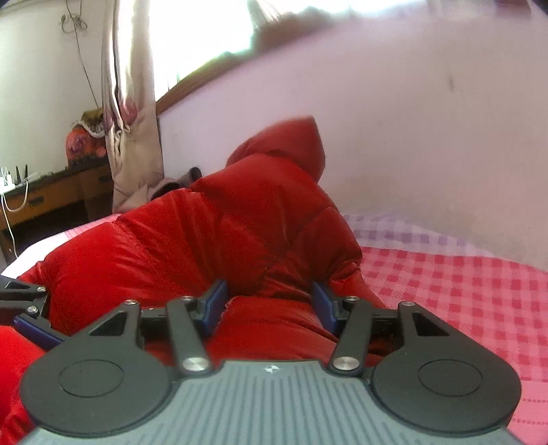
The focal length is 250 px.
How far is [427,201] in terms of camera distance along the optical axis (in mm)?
312

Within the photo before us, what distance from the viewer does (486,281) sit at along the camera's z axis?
0.232 metres

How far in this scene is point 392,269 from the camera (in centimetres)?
31.4

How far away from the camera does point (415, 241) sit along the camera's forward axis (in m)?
0.330

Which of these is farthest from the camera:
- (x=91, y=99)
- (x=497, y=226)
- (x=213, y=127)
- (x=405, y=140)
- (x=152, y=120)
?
(x=91, y=99)

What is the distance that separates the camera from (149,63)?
695 millimetres

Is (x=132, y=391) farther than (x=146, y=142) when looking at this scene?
No

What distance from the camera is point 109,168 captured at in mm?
963

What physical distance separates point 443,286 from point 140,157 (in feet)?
3.320

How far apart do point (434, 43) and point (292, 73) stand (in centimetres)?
26.0

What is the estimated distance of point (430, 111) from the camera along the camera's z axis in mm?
270

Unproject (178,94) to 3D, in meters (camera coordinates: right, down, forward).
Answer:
(-0.312, -0.449, 0.670)

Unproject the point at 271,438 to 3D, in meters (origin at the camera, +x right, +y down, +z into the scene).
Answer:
(-0.001, 0.037, 0.036)

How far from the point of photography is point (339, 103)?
0.360 meters

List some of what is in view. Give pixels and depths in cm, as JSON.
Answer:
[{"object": "pale wall", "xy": [427, 119], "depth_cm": 27.6}, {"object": "pink checked bedsheet", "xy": [462, 291], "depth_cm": 23.8}]

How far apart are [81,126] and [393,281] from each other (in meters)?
1.394

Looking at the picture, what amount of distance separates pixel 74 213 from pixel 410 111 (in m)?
1.311
